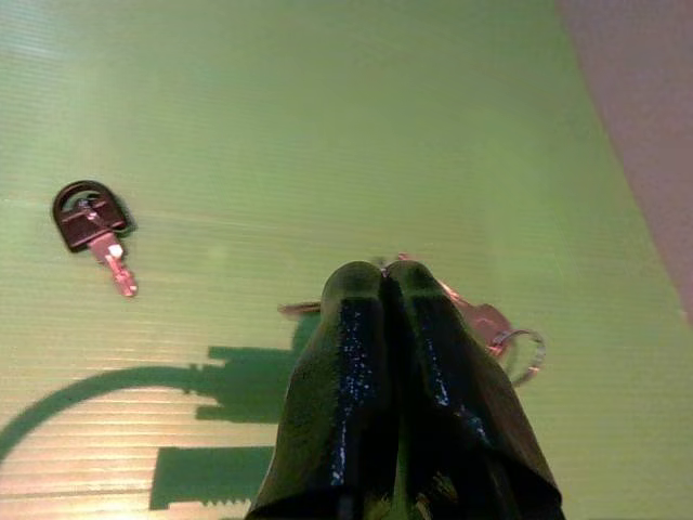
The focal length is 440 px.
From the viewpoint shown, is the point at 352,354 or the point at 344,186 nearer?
the point at 352,354

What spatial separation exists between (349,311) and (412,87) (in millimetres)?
179

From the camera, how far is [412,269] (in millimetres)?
88

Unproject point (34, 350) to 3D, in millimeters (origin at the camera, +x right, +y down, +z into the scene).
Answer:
(-92, 27, 127)

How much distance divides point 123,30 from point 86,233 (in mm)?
104

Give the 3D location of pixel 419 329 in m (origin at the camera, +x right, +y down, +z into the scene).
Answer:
(0.011, 0.011, 0.069)

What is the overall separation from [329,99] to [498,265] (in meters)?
0.11

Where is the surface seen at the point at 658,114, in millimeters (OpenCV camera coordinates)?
(151, -70, 211)

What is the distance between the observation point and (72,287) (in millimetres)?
137

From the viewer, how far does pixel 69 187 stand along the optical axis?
0.15 metres

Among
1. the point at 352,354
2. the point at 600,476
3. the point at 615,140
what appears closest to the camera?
the point at 352,354

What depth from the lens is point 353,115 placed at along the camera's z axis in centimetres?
20.2

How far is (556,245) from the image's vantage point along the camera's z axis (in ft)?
0.65

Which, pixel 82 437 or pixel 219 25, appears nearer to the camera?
pixel 82 437

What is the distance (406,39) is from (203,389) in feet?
0.68

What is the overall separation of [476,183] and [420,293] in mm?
140

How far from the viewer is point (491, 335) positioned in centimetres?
16.4

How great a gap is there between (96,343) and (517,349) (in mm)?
145

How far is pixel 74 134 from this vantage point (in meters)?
0.16

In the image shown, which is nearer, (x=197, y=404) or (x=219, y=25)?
(x=197, y=404)

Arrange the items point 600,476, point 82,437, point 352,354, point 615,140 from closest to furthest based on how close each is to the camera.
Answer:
point 352,354
point 82,437
point 600,476
point 615,140

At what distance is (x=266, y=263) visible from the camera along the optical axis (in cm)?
15.8

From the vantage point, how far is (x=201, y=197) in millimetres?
163
